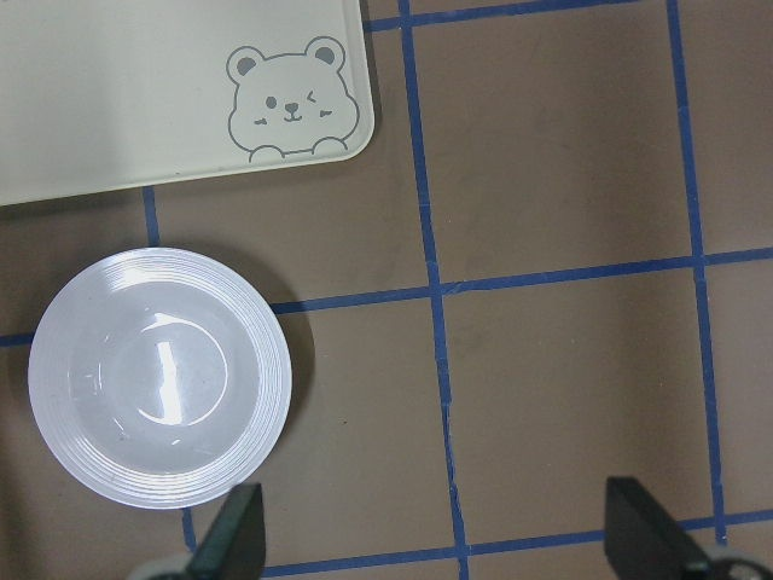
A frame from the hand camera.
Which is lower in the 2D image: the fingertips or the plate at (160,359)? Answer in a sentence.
The fingertips are lower in the 2D image.
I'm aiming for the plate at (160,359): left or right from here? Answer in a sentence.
Aligning the TCP with the plate at (160,359) requires a shift to the left.
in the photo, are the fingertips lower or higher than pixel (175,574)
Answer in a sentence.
The fingertips are higher in the photo.
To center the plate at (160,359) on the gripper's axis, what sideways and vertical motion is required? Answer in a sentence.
Aligning the claw with the plate at (160,359) in the gripper frame takes 216mm left and 41mm down.
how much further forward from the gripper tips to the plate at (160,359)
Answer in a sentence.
The along-axis distance from the fingertips to the plate at (160,359) works out to 336mm.
